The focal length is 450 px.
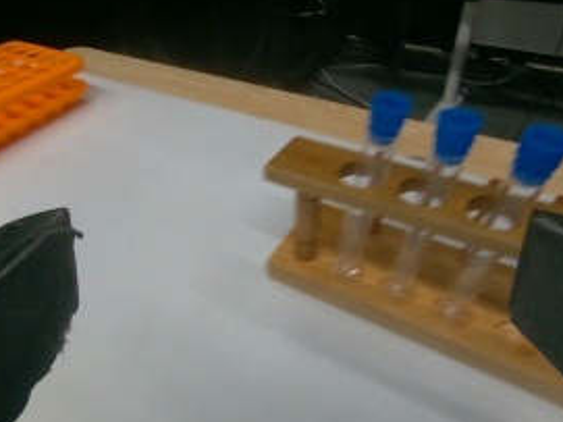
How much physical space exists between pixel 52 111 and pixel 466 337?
422 mm

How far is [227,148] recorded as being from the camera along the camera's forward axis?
0.396 meters

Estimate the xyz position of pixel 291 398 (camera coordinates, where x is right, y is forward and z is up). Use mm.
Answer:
(5, 226, -93)

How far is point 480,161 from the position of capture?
40.9 centimetres

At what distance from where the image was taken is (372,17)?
180.8 centimetres

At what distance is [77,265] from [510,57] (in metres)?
2.056

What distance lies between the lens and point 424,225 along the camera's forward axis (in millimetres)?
202

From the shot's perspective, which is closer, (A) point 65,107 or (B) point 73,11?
(A) point 65,107

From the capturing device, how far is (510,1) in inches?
56.63

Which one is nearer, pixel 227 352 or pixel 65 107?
pixel 227 352

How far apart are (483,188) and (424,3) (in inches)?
65.88

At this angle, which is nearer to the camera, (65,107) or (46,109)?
(46,109)

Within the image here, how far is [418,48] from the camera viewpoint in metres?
2.117

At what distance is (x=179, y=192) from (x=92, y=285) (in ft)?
0.338

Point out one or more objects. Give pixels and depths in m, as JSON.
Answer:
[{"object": "wooden rack", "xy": [470, 289], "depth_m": 0.235}]

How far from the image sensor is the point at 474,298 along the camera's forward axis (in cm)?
24.9

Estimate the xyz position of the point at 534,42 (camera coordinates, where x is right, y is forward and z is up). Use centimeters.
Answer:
(80.2, 148.2, 53.6)

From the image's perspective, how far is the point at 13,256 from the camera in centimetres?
6.6
